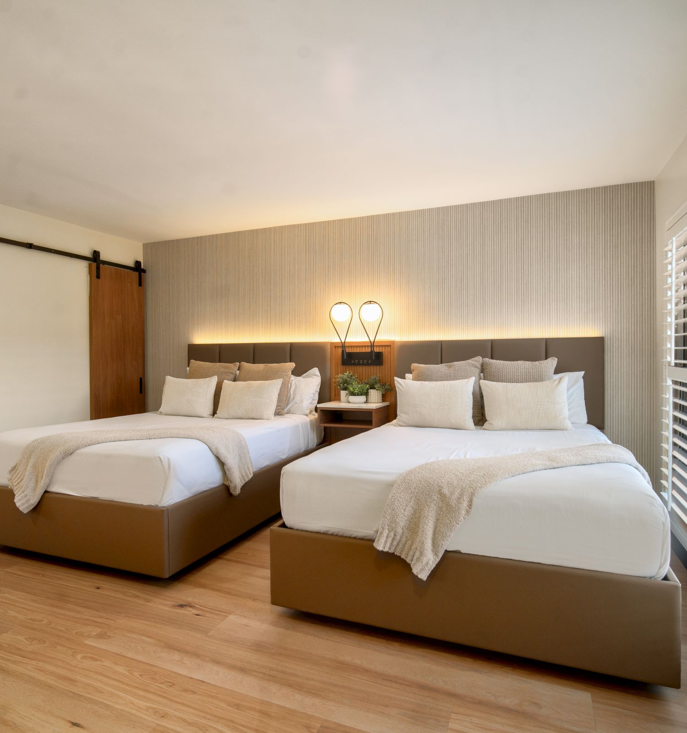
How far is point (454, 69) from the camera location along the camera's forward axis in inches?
88.5

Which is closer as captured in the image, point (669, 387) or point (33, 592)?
point (33, 592)

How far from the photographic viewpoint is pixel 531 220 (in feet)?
13.3

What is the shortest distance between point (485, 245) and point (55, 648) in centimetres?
384

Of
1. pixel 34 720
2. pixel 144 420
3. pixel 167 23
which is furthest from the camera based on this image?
pixel 144 420

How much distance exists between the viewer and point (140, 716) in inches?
63.6

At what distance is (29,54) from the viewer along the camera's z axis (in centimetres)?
213

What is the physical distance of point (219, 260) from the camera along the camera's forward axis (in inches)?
204

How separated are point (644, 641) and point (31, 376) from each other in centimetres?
461

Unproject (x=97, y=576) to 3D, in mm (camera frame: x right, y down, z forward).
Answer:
(-1309, 1119, 2693)

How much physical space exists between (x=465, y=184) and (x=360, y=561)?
2859mm

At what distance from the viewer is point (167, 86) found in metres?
2.37

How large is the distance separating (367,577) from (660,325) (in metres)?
2.86

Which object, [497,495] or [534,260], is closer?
[497,495]

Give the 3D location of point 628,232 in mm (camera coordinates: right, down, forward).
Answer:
(2128, -998, 3779)

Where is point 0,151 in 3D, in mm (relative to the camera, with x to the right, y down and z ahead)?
(-2088, -1310, 3080)

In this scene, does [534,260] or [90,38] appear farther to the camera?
[534,260]

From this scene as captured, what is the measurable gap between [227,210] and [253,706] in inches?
146

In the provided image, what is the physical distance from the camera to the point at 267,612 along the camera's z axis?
2275mm

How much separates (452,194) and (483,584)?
3.05m

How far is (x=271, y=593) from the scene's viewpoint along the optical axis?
7.20ft

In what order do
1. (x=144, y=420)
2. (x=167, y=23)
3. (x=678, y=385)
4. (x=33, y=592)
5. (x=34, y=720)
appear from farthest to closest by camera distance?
(x=144, y=420), (x=678, y=385), (x=33, y=592), (x=167, y=23), (x=34, y=720)

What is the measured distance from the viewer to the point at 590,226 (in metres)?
3.88
